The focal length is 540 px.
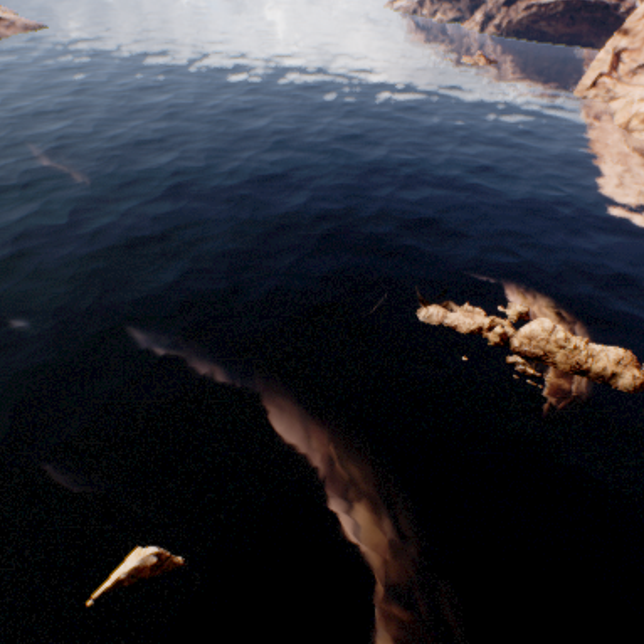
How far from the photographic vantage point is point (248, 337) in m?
40.5

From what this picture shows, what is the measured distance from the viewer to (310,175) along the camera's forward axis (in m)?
67.1

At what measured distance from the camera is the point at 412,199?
6252 cm

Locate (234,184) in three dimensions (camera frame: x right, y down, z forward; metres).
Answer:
(-9.99, -15.83, 63.87)

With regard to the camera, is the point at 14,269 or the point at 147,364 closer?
the point at 147,364

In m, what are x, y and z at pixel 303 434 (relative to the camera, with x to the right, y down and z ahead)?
(-1.08, 6.96, 32.74)

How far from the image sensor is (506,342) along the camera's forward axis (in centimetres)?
4058

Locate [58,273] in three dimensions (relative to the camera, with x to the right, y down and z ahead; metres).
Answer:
(-22.21, -4.01, 46.82)

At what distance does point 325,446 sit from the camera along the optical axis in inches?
1261

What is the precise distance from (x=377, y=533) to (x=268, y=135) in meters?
64.4

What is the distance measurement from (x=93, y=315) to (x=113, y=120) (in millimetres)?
49973

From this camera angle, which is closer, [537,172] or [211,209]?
[211,209]

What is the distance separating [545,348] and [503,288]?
10021mm

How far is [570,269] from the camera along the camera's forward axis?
166ft

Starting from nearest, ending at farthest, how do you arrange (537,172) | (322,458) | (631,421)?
(322,458)
(631,421)
(537,172)

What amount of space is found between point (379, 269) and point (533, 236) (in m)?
18.8

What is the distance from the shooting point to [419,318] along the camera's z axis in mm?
43148

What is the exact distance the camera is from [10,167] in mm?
65121

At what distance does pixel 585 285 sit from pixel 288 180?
116ft

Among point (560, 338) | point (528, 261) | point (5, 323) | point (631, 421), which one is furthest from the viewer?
point (528, 261)

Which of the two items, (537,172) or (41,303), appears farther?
(537,172)

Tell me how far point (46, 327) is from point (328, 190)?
34810mm

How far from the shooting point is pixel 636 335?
42302 millimetres
